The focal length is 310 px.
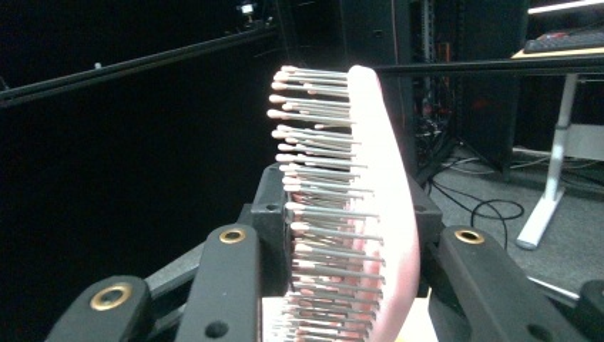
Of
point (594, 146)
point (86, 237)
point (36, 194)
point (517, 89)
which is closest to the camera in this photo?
point (36, 194)

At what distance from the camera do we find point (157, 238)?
124.3cm

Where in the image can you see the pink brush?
(371, 214)

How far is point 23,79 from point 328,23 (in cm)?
120.1

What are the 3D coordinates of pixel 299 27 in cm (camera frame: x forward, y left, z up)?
(144.6, 0.7, 66.9)

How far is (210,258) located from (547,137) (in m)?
2.033

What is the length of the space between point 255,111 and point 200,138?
0.299 meters

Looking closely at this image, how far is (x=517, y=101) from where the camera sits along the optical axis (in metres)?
1.482

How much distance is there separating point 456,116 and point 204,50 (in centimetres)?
150.6

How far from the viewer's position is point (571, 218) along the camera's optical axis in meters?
1.319

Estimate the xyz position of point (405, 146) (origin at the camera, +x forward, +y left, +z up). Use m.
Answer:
(1.583, -0.531, 0.125)

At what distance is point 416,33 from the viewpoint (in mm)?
1701

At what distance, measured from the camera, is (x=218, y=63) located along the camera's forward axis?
1258 millimetres

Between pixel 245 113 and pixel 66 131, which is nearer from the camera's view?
pixel 66 131

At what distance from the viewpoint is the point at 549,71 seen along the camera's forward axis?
804mm

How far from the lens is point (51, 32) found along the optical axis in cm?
89.8

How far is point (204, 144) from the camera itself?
4.255ft

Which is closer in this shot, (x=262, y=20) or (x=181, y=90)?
(x=181, y=90)
